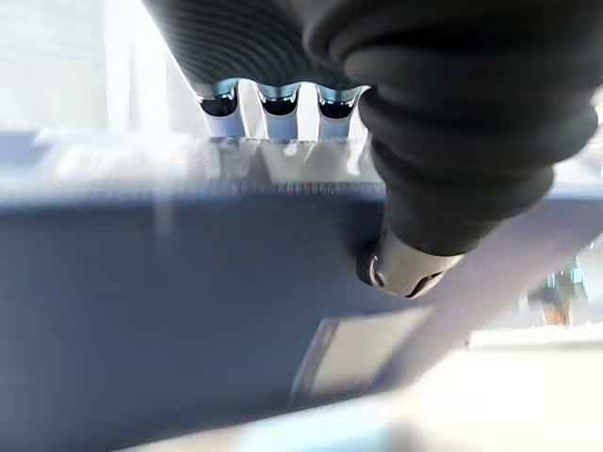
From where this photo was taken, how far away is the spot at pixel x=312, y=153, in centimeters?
I'd say 10.1 cm.
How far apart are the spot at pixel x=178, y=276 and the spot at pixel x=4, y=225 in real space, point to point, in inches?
approx 1.6 in
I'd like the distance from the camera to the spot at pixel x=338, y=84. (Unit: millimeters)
Estimated at 91 mm.
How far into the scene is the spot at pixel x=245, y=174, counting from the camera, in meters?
0.084 m from the camera.
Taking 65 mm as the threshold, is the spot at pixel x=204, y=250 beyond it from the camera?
yes
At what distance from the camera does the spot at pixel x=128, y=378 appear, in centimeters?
Looks like 13.1 cm.
